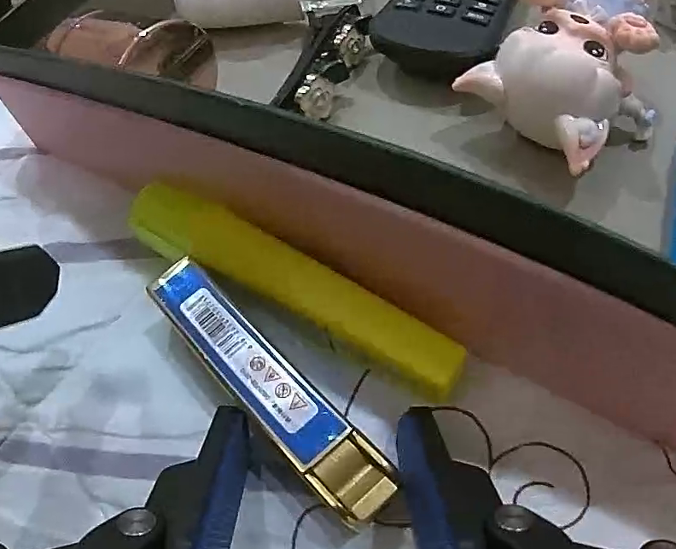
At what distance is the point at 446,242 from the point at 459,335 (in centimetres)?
3.4

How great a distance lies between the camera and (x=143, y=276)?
0.505 ft

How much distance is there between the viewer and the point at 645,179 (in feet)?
0.48

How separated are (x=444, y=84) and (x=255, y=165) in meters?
0.09

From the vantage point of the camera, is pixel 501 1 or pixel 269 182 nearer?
pixel 269 182

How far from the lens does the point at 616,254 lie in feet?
0.25

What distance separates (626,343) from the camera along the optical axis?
89mm

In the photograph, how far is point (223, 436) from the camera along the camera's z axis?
0.334ft

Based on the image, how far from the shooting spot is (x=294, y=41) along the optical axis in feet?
0.66

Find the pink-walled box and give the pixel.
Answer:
[416,211]

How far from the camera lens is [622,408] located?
10.6 centimetres

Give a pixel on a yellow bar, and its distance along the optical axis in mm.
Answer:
[296, 292], 127 mm

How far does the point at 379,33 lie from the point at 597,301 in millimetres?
124

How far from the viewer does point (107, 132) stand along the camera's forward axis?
0.14 metres

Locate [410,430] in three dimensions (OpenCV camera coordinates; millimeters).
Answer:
(15, 32, 106)

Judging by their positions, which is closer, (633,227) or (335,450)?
(335,450)

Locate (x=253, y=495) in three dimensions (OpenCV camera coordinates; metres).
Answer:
(-0.020, 0.053, 0.117)

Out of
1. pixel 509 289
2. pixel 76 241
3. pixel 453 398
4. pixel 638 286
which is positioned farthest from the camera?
pixel 76 241

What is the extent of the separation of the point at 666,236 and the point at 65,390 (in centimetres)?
18.3
